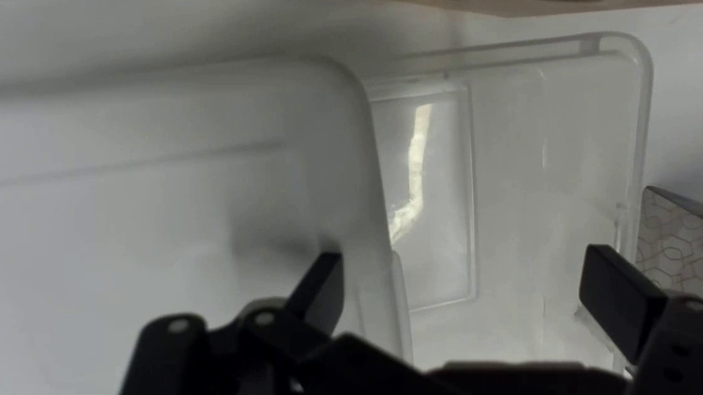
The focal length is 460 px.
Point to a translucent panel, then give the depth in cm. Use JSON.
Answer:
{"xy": [517, 170], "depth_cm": 29.2}

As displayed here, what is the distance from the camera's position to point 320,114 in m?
0.142

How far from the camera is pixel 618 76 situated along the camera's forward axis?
0.281 metres

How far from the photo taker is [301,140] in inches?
5.66

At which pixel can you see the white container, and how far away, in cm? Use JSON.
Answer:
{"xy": [152, 227], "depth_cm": 15.0}

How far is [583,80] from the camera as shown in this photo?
27.9 cm

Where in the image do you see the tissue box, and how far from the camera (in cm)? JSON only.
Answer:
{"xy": [686, 252], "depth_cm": 26.6}

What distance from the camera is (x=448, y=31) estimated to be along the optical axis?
26.0 cm

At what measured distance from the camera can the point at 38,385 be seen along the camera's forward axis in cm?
16.4

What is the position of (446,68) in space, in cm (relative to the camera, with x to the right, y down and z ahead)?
(5.5, -7.5, 26.6)

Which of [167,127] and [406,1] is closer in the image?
[167,127]

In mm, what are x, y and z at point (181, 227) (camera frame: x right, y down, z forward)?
(-55, 10, 151)

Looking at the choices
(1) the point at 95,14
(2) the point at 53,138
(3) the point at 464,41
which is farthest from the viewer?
(3) the point at 464,41

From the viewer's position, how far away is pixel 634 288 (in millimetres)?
124

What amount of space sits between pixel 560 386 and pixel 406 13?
21.6 cm

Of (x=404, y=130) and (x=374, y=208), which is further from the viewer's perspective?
(x=404, y=130)

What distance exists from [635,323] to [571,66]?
0.196 m

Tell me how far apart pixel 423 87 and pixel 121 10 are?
161 millimetres

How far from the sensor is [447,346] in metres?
0.328

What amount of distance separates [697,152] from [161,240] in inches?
13.21
